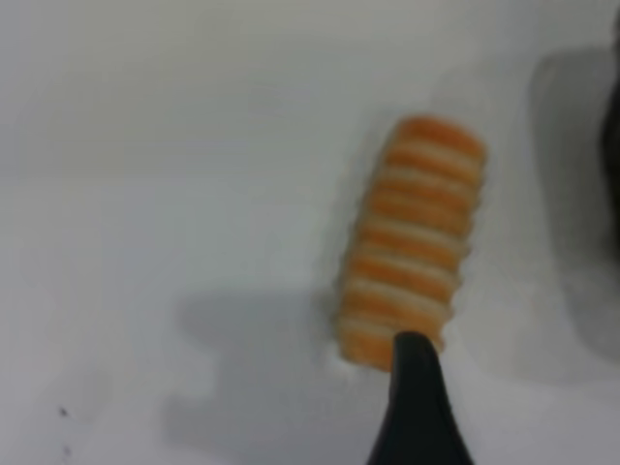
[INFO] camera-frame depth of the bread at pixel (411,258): 0.32 m
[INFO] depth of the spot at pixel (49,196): 0.36 m
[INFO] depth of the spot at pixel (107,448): 0.33 m
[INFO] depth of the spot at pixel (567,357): 0.35 m
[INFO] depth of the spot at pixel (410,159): 0.34 m
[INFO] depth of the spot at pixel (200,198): 0.36 m
